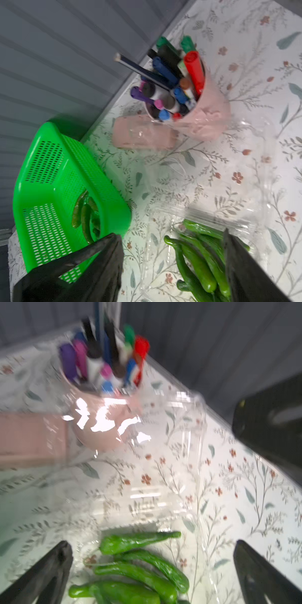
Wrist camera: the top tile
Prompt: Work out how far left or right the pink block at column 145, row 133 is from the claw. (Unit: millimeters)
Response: 63 millimeters left

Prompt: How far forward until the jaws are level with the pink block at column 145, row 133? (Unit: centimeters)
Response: Around 25.6 centimeters

